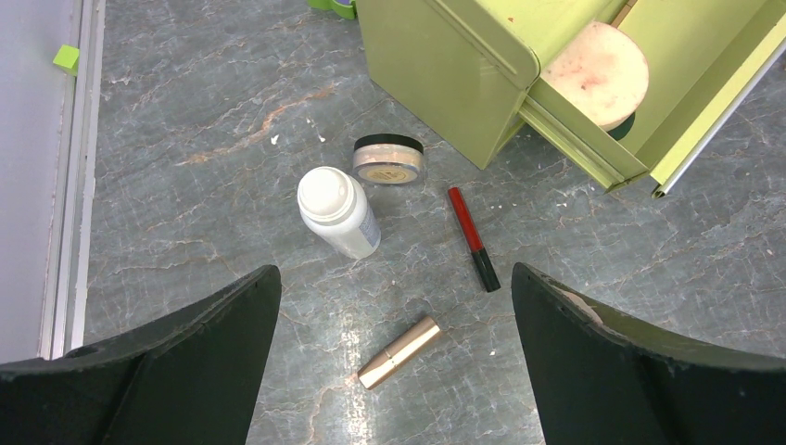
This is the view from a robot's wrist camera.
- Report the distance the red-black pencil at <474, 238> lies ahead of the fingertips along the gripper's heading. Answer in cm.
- 13.7 centimetres forward.
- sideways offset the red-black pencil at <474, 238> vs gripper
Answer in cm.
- Probably 7.0 centimetres right.
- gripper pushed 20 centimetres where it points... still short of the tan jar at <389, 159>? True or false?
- False
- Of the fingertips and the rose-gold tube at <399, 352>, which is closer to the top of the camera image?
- The fingertips are nearer the top of the camera image than the rose-gold tube at <399, 352>.
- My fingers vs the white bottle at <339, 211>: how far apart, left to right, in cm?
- Best guess: 3.2 centimetres left.
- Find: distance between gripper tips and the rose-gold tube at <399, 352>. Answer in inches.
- I estimate 8.2 inches.
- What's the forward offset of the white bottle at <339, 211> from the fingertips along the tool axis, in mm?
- Roughly 74 millimetres.
